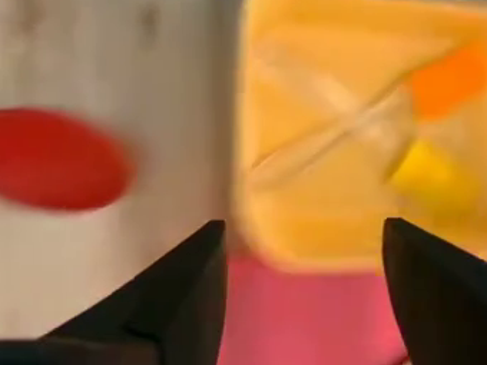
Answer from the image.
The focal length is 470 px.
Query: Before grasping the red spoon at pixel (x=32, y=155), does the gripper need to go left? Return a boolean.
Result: true
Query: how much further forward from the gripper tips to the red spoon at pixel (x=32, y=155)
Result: 11.9 centimeters
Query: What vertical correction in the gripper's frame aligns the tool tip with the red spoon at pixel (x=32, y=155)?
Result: 2.1 centimeters down
